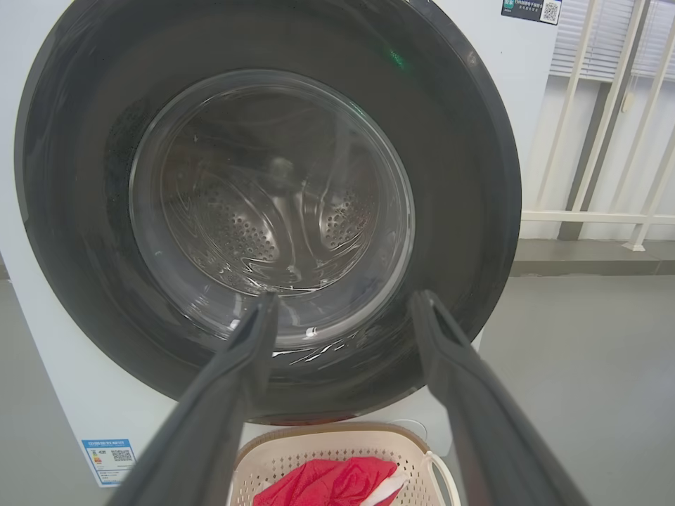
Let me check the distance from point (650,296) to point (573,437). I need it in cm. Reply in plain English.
107.3 centimeters or so.

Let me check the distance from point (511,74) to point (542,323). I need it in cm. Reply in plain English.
103.9 centimeters or so.

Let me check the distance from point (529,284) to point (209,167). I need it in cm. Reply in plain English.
137.6 centimeters or so.

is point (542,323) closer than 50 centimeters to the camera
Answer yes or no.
No

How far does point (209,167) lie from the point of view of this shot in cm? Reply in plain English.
Approximately 40.1 centimeters.

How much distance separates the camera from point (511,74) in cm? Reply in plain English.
About 33.9 centimeters from the camera.

